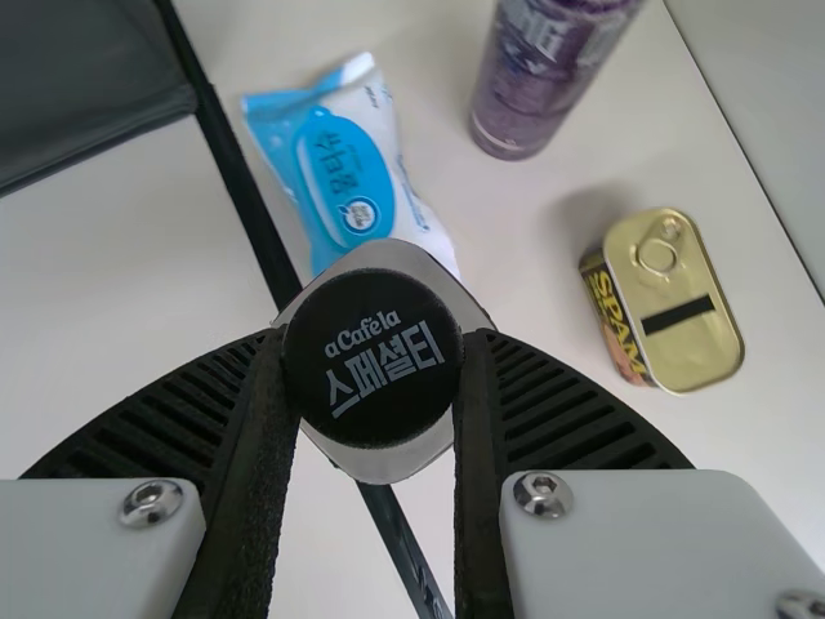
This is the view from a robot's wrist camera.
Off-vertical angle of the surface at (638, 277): 88 deg
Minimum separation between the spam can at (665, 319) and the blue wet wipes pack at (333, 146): 78 millimetres
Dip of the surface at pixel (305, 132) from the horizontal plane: 11 deg
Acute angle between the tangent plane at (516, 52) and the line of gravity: 2 deg
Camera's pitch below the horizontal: 84 deg
